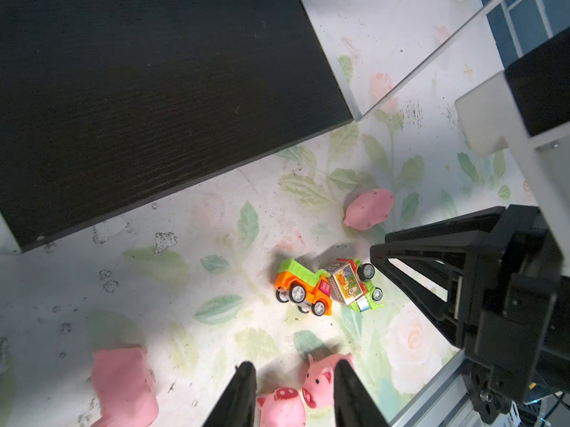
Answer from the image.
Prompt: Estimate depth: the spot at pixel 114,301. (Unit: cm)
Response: That's 15.8 centimeters.

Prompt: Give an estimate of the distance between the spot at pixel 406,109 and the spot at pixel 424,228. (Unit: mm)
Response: I'd say 193 millimeters.

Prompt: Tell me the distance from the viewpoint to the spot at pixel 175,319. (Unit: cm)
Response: Looks like 16.9 centimeters.

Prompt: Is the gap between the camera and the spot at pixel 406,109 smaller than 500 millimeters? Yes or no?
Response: Yes

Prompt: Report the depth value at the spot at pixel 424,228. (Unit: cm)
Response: 16.7 centimeters, roughly.

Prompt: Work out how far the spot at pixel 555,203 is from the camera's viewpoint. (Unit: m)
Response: 0.092 meters from the camera.

